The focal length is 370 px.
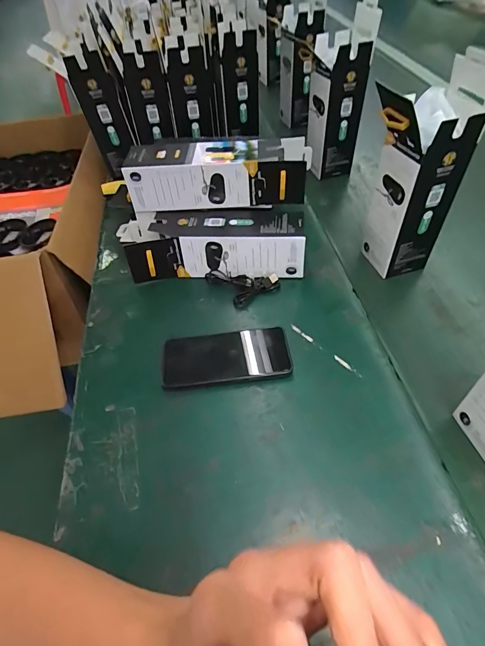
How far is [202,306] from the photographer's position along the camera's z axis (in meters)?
0.55

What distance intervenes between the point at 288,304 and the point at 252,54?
21.51 inches

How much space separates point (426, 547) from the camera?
1.127 ft

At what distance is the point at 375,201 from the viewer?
1.818 feet

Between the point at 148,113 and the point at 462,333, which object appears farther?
the point at 148,113

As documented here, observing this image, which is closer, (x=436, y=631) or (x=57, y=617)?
(x=436, y=631)

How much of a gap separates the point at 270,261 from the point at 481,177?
34.7 centimetres

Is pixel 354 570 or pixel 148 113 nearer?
pixel 354 570

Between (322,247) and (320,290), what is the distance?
8.0 cm

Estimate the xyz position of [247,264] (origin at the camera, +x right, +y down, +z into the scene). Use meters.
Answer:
(0.008, -0.090, 0.571)

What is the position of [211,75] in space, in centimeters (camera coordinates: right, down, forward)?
(-5.9, -46.9, 70.4)

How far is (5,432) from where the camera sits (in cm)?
150.5

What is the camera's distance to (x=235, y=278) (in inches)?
22.52

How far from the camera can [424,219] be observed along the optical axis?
20.45 inches

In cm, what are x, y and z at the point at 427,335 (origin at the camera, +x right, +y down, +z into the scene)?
(27.1, 1.9, 54.5)

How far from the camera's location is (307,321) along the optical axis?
528mm

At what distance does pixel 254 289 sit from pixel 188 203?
0.17 metres

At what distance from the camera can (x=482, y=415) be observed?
386 millimetres

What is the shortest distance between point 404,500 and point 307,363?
184mm

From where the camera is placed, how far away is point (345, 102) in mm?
705

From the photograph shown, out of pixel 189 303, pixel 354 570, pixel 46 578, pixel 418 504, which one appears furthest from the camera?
pixel 189 303

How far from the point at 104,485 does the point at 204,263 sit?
33.2 centimetres

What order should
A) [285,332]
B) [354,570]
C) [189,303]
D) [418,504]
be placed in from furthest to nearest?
[189,303]
[285,332]
[418,504]
[354,570]
